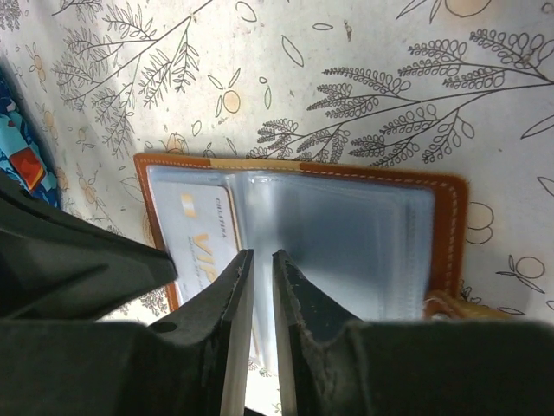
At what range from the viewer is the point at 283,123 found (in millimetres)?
143

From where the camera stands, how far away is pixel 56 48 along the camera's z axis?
221 millimetres

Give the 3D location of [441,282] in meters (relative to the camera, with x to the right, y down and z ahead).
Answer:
(0.054, 0.025, 0.125)

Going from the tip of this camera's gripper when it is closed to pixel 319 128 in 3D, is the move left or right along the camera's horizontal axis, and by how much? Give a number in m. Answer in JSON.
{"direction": "right", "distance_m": 0.021}

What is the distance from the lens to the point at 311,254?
145 mm

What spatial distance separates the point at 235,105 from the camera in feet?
0.51

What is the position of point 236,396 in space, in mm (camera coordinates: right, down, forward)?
(-9, 44, 86)

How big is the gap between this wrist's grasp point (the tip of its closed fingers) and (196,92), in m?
0.08

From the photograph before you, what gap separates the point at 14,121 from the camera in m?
0.26

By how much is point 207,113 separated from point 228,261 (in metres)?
0.07

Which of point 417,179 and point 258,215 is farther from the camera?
point 258,215

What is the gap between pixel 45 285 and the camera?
0.17 metres

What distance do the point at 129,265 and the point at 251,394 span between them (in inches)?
4.01

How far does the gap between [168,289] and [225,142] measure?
108mm

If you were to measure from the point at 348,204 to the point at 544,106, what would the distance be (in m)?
0.06

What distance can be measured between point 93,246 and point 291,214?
0.323 ft

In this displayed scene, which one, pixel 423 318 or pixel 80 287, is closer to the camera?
pixel 423 318

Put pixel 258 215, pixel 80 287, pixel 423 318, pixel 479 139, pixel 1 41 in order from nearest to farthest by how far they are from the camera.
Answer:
pixel 479 139
pixel 423 318
pixel 258 215
pixel 80 287
pixel 1 41

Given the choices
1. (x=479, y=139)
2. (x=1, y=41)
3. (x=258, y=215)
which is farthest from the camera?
(x=1, y=41)

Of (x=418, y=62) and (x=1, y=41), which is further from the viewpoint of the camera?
(x=1, y=41)

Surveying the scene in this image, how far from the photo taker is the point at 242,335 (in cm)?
10.2

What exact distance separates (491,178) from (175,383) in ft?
0.33

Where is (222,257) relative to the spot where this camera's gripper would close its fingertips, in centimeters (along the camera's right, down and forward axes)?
(-2.0, 0.3, 2.5)

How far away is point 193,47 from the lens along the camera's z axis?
15.7cm

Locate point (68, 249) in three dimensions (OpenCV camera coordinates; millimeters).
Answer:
(-98, 19, 172)

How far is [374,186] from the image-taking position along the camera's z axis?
0.12 m

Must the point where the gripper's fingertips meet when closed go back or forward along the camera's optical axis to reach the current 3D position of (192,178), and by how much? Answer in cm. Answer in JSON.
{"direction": "forward", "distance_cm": 1.8}
